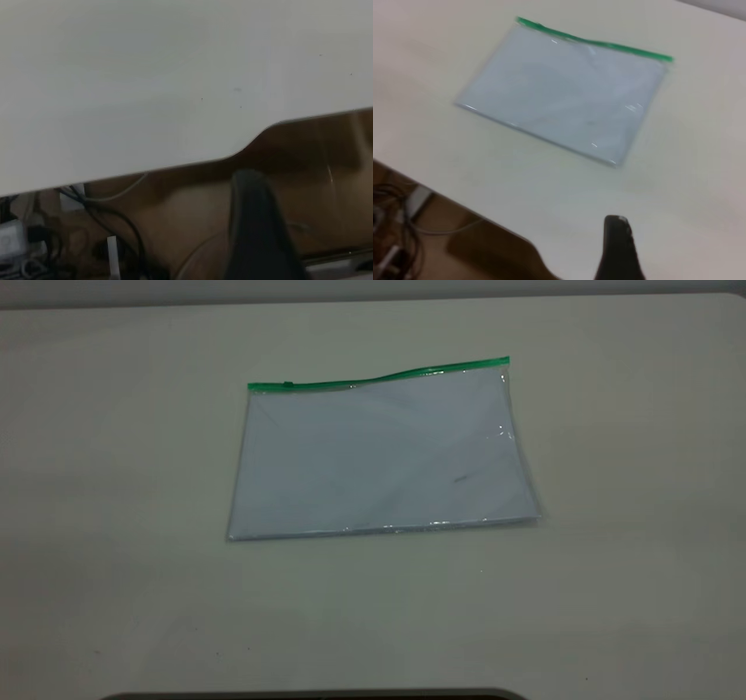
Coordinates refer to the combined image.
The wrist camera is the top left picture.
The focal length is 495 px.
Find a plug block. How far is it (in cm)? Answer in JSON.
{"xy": [5, 240], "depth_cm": 112.9}
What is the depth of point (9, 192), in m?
0.435
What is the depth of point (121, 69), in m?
0.461
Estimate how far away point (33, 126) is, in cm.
44.9
